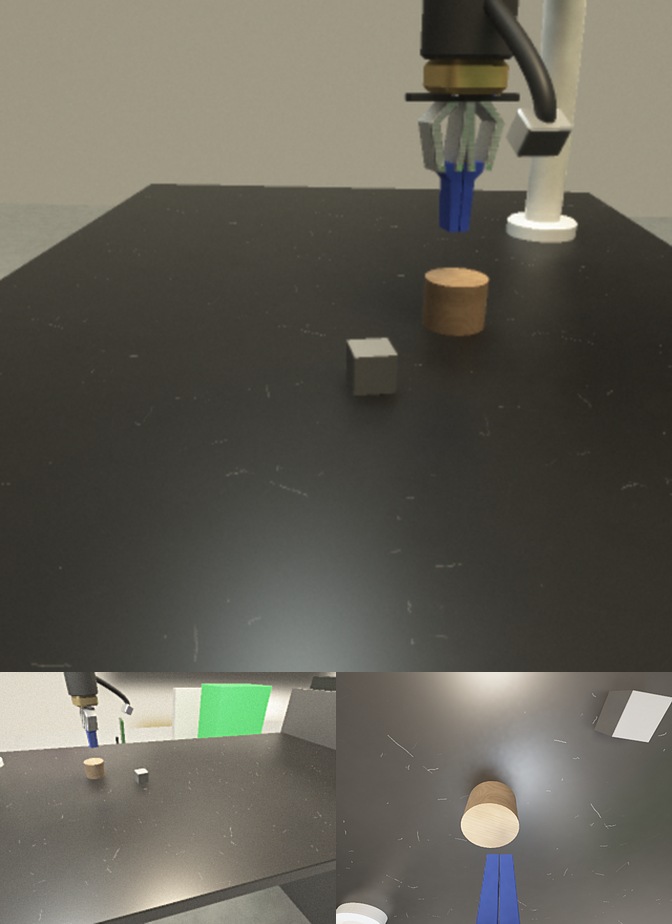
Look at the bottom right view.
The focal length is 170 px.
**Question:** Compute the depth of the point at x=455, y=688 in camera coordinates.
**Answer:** Its depth is about 14.0 centimeters.

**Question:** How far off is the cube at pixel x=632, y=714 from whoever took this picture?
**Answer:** 12.3 centimeters.

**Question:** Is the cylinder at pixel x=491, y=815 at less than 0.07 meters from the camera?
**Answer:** No

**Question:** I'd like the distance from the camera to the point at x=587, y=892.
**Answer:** It's roughly 29.8 centimeters from the lens.

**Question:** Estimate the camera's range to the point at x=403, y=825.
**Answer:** Roughly 21.6 centimeters from the viewpoint.

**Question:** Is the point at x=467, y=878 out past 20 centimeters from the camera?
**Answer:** Yes

